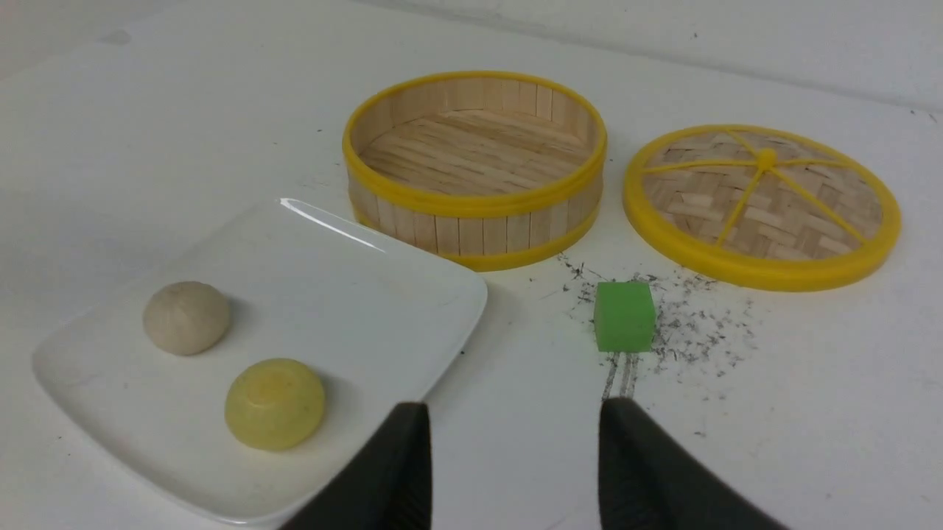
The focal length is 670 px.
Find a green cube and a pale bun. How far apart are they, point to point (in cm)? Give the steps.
Green cube: at (623, 315), depth ≈ 39.7 cm
Pale bun: at (186, 317), depth ≈ 40.0 cm
Gap in the image plane ≈ 26.1 cm
Depth gap = 40.0 - 39.7 = 0.3 cm
Total distance = √(gap in the image plane² + depth gap²) = √(26.1² + 0.3²) = 26.1 cm
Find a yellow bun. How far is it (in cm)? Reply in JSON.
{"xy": [275, 404], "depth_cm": 34.6}
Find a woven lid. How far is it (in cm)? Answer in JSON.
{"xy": [762, 203], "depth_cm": 47.6}
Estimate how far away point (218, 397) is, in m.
0.392
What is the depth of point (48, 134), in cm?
63.9
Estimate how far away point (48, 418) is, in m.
0.386
